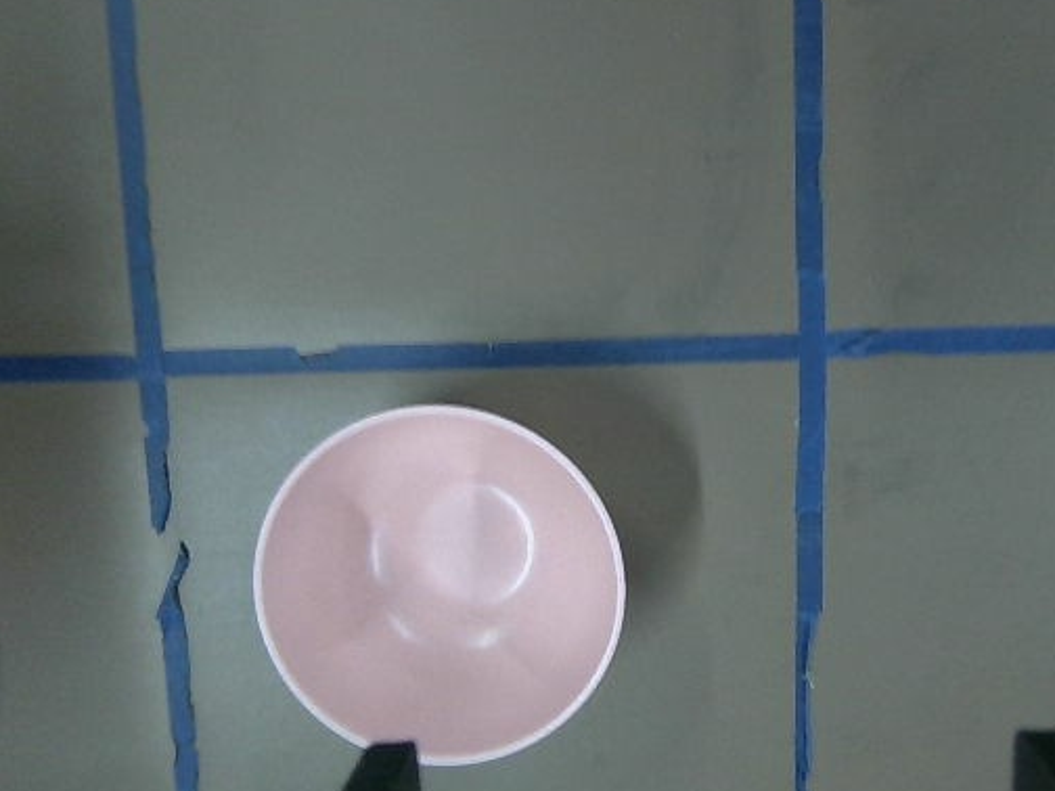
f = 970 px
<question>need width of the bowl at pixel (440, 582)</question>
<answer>11.8 centimetres</answer>
